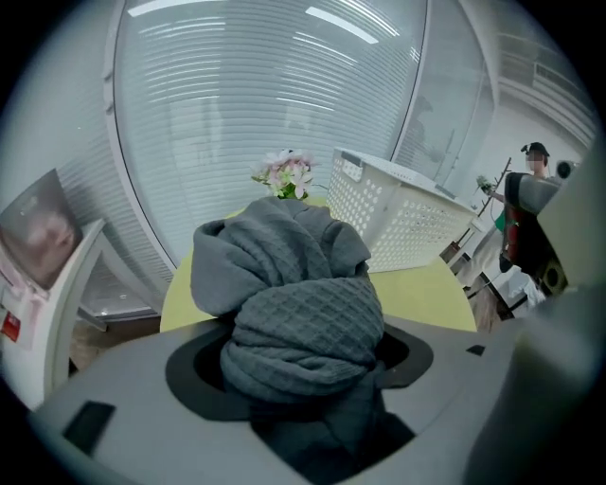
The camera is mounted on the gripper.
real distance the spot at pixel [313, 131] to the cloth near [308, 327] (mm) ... 556
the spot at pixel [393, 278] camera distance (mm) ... 292
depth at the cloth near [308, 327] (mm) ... 65
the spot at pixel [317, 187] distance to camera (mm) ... 582
